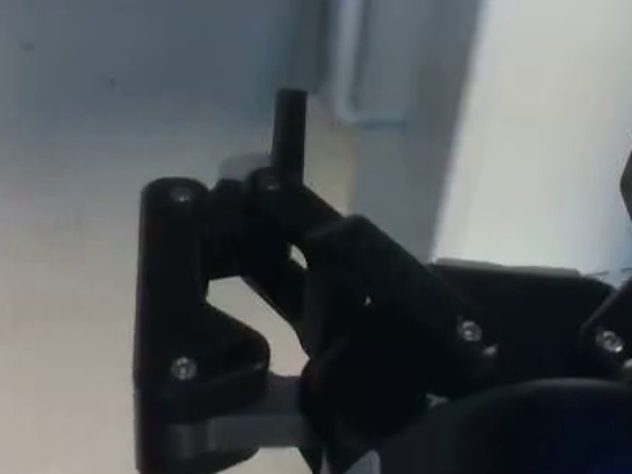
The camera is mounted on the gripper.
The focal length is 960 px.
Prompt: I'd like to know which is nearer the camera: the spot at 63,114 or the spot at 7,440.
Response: The spot at 63,114

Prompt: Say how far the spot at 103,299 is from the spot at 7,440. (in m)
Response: 0.115 m

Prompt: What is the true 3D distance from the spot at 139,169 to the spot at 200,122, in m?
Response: 0.048 m

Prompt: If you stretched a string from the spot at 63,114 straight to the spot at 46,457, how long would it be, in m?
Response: 0.266 m

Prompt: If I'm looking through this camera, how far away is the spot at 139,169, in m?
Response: 0.586 m

